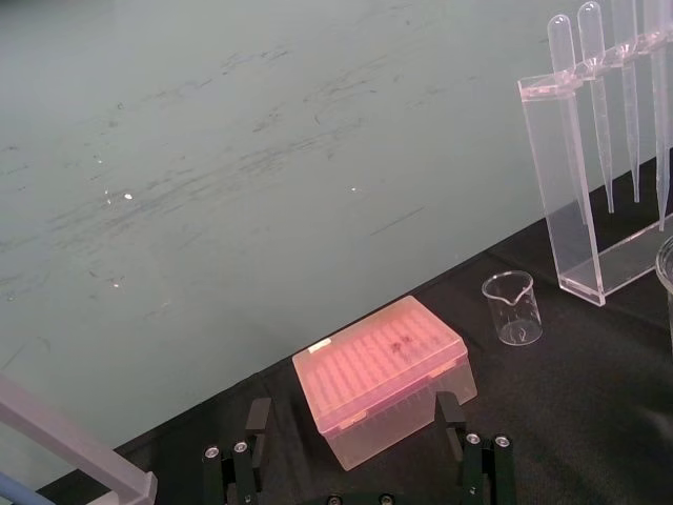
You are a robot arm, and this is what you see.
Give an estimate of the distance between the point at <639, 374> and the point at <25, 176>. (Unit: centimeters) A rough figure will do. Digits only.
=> 67
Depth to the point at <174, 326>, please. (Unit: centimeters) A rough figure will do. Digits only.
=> 64
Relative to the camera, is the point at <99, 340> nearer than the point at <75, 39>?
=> No.
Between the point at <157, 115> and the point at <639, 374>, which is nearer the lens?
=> point at <639, 374>
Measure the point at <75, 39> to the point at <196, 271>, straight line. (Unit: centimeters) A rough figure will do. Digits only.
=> 33
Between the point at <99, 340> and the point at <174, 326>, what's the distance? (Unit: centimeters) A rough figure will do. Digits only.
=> 11
